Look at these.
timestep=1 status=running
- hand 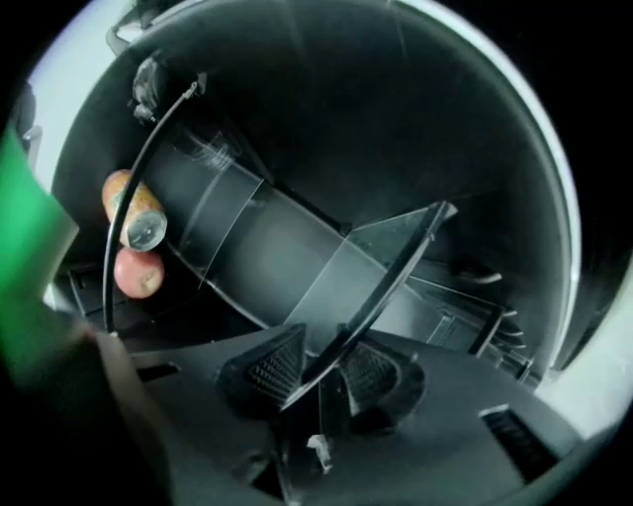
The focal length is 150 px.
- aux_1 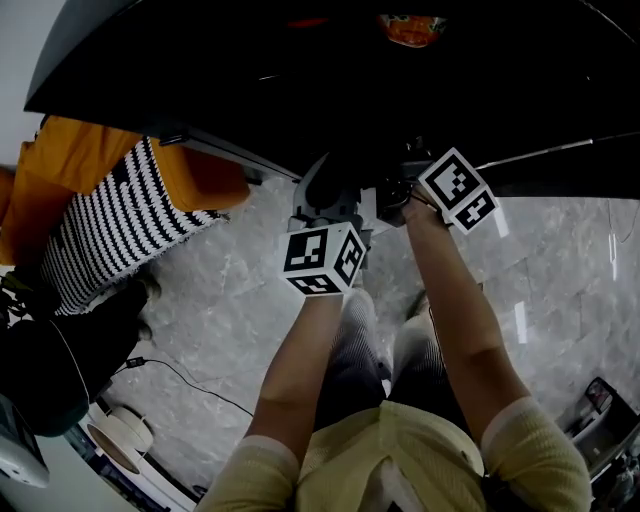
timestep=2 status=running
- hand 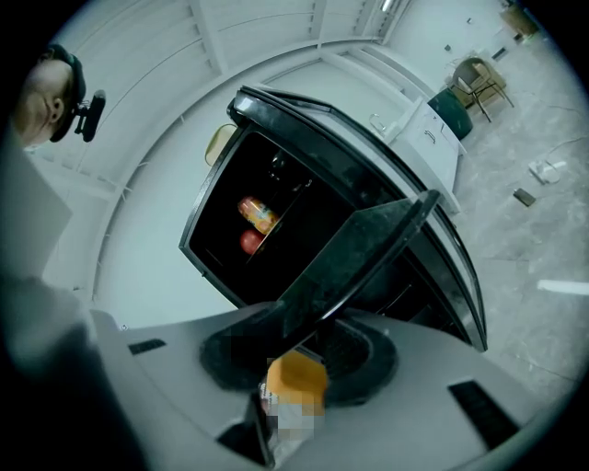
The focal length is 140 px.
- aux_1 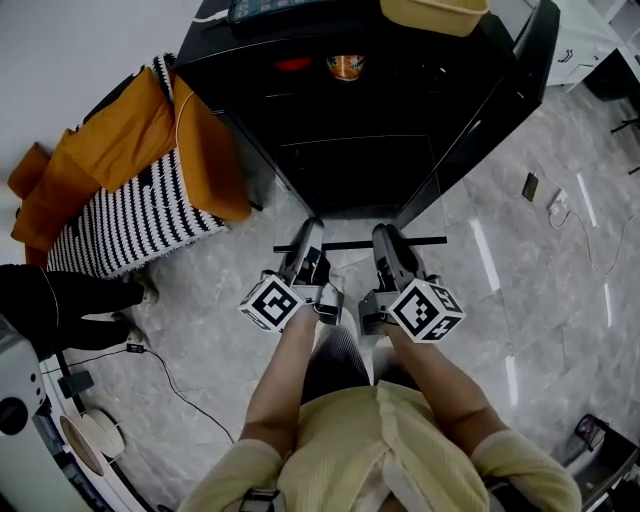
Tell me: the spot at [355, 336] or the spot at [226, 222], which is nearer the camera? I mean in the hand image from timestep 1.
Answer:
The spot at [355, 336].
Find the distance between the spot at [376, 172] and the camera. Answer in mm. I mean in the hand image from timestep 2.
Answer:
146 millimeters.
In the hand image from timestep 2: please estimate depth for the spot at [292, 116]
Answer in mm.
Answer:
149 millimeters.
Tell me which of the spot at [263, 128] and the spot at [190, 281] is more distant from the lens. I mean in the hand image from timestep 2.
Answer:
The spot at [190, 281].
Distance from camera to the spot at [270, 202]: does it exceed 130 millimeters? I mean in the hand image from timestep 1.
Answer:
Yes.
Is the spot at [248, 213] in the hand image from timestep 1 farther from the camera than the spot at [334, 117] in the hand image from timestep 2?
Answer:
No.
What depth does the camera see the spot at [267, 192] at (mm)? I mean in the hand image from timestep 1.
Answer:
296 millimeters.
